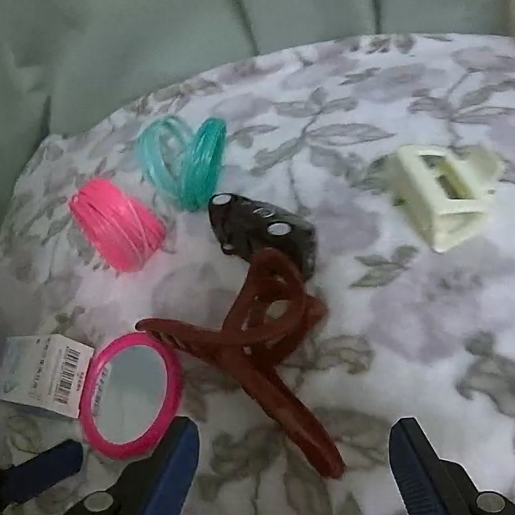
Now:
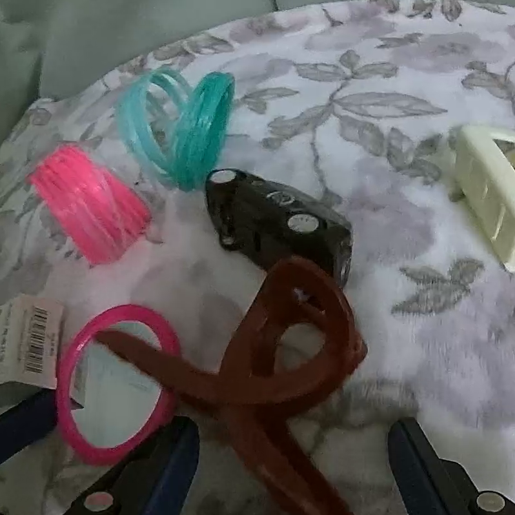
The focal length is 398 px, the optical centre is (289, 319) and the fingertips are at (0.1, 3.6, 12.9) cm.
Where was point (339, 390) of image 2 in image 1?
[311, 342]
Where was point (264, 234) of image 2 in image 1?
[252, 239]
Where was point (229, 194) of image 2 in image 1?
[226, 212]
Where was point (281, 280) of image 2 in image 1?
[261, 266]
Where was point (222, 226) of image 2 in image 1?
[222, 236]
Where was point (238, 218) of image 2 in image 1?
[234, 229]
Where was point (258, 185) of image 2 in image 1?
[247, 204]
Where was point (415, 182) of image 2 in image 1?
[366, 194]
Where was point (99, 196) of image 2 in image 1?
[126, 217]
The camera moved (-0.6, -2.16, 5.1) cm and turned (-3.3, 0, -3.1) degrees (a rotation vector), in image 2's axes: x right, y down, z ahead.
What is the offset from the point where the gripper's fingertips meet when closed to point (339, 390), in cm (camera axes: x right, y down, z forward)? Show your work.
Match in image 1: (311, 342)
Lens distortion: small
With the camera's turn undone = (311, 342) rotated by (3.3, 0, 3.1) degrees = (310, 320)
Disparity in y = 320 - 390 = -70 px
Pixels from centre = 320 - 319 = 1 px
Depth = (focal length * move down - pixels from centre * move ahead) / disparity = (398 * (-2.16) - 1 * 5.1) / (-70) = (-859.68 - 5.1) / (-70) = -864.78 / (-70) = 12.4 cm
Right of the camera = (x - centre x) * depth / focal length = (339 - 289) * 12.4 / 398 = 1.6 cm
Down from the camera = (y - centre y) * depth / focal length = (390 - 319) * 12.4 / 398 = 2.2 cm
Offset = (right, down, depth) - fingertips = (1.6, 2.2, 12.4) - (0.1, 3.6, 12.9) = (1.5, -1.4, -0.5) cm
Between the fingers? maybe
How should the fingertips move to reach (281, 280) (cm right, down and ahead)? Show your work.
Match in image 1: (261, 266)
Lens distortion: small
With the camera's turn undone = (261, 266) rotated by (3.3, 0, 3.1) degrees = (264, 241)
Disparity in y = 241 - 280 = -39 px
Pixels from centre = 241 - 319 = -78 px
Depth = (focal length * move down - pixels from centre * move ahead) / disparity = (398 * (-2.16) - (-78) * 5.1) / (-39) = (-859.68 - (-397.8)) / (-39) = -461.88 / (-39) = 11.8 cm
Right of the camera = (x - centre x) * depth / focal length = (281 - 289) * 11.8 / 398 = -0.2 cm
Down from the camera = (y - centre y) * depth / focal length = (280 - 319) * 11.8 / 398 = -1.2 cm
Offset = (right, down, depth) - fingertips = (-0.2, -1.2, 11.8) - (0.1, 3.6, 12.9) = (-0.3, -4.8, -1.1) cm
Between the fingers? no
